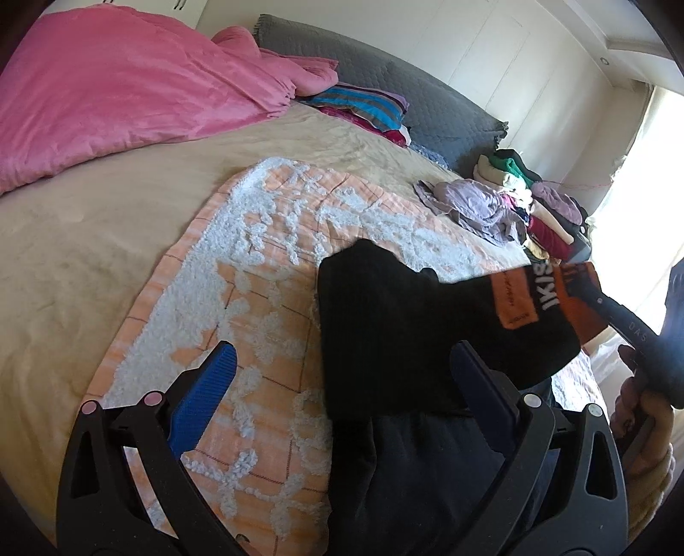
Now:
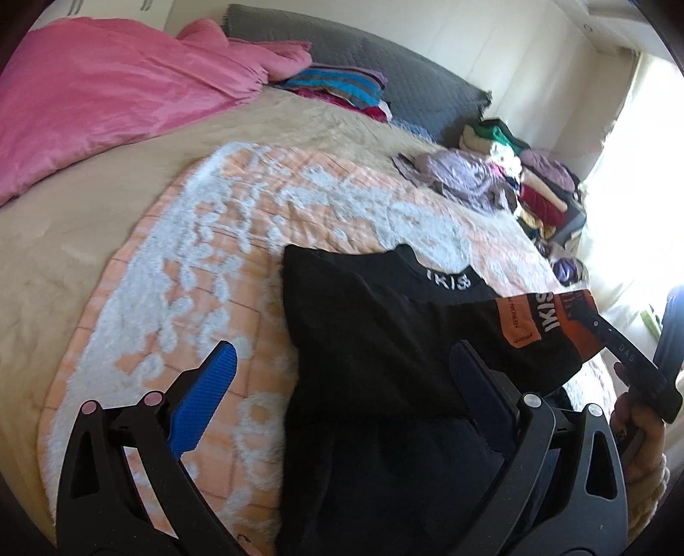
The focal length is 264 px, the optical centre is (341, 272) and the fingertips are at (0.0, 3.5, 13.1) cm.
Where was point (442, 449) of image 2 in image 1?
[458, 444]
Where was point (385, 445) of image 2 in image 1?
[415, 437]
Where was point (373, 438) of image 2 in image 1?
[406, 429]
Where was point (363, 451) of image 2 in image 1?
[398, 441]
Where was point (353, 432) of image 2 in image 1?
[390, 424]
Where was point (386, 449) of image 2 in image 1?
[415, 440]
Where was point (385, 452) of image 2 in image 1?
[415, 443]
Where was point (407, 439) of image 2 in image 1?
[431, 433]
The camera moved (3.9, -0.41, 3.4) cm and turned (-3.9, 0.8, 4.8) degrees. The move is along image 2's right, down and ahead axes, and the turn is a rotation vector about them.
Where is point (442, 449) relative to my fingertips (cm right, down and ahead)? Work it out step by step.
In image 1: (458, 444)
Lens distortion: too large to triangulate
Estimated depth ≈ 16.3 cm
Right of the camera ≈ 8.0 cm
Down from the camera ≈ 14.0 cm
Offset = (right, down, depth) − fingertips = (8.0, 14.0, 16.3) − (0.0, 3.5, 13.1) = (8.0, 10.5, 3.2) cm
Between the fingers? no
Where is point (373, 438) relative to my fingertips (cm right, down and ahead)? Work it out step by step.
In image 1: (406, 429)
Lens distortion: too large to triangulate
Estimated depth ≈ 15.8 cm
Right of the camera ≈ 2.2 cm
Down from the camera ≈ 11.7 cm
Offset = (right, down, depth) − fingertips = (2.2, 11.7, 15.8) − (0.0, 3.5, 13.1) = (2.2, 8.2, 2.7) cm
Between the fingers? no
